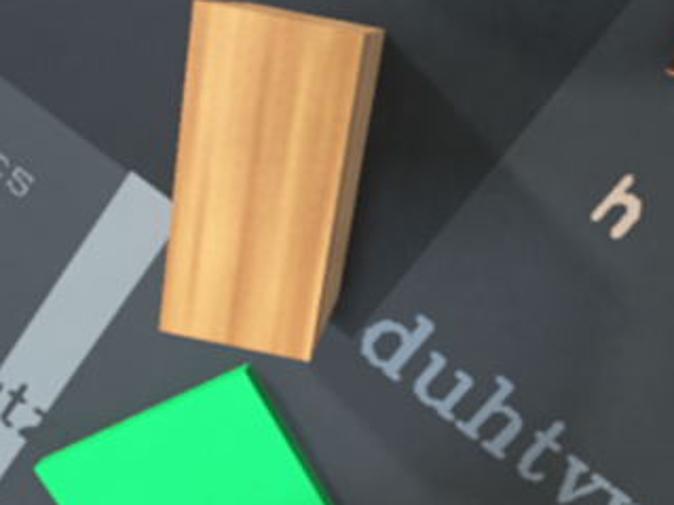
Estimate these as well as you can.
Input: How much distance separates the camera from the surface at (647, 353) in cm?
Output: 14.3 cm
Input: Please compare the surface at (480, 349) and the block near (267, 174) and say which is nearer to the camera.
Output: the block near (267, 174)
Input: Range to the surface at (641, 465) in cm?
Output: 14.9 cm
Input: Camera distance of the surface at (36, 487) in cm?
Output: 16.8 cm
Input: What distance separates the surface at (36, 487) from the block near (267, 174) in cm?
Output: 9.2 cm
